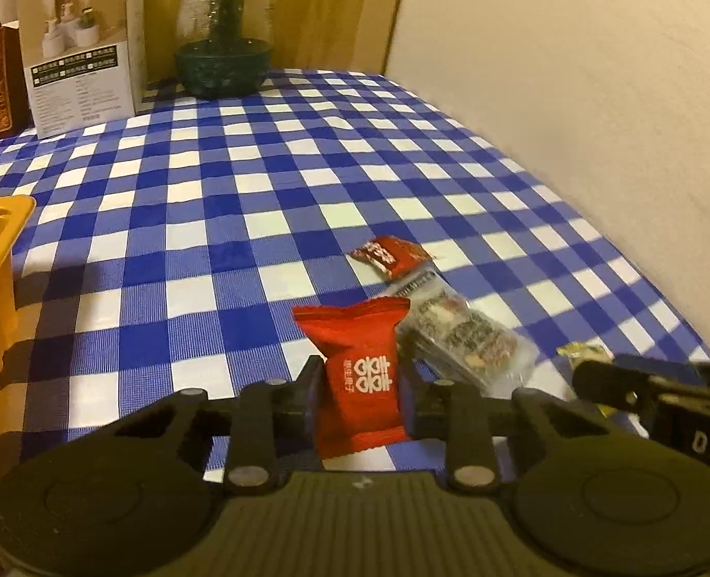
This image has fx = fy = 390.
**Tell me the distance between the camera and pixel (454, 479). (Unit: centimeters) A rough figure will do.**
6cm

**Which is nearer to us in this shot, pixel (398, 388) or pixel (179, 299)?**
pixel (398, 388)

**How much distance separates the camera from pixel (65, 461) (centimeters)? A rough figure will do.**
5cm

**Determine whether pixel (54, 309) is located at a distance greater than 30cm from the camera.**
no

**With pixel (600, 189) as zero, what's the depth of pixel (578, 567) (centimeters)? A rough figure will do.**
-27cm

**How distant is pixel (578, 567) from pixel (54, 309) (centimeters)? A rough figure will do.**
24cm

